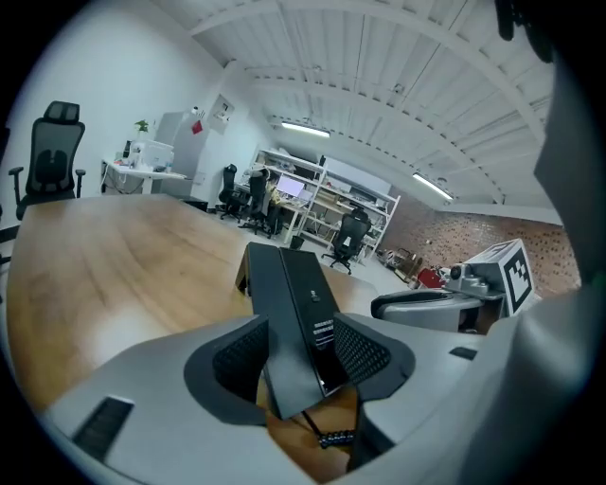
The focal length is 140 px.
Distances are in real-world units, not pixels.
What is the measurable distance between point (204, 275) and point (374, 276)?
332.7cm

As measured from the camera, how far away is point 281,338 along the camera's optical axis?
12.2 cm

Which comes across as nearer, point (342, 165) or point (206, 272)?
point (206, 272)

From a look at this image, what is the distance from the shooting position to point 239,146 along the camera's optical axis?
100.34 inches

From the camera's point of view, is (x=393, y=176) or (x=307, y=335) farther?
(x=393, y=176)

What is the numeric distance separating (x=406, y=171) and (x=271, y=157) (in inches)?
140.53

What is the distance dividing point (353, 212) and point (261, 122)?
119.81 inches

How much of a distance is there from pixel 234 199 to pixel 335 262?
2.333 m

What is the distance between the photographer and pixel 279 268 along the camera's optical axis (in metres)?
0.178

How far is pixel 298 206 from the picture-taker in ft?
8.459

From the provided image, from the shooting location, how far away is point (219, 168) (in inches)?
91.43

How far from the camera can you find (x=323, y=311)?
0.536 feet

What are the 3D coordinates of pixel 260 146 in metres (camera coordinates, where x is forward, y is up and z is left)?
(3.297, 2.453, 1.058)

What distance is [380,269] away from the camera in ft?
11.927

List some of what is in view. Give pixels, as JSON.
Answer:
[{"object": "coiled cord", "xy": [329, 439]}]

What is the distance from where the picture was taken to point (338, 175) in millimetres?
3117

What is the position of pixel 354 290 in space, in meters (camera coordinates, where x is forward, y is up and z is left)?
(0.387, -0.148, -0.155)

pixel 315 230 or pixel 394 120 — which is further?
pixel 315 230
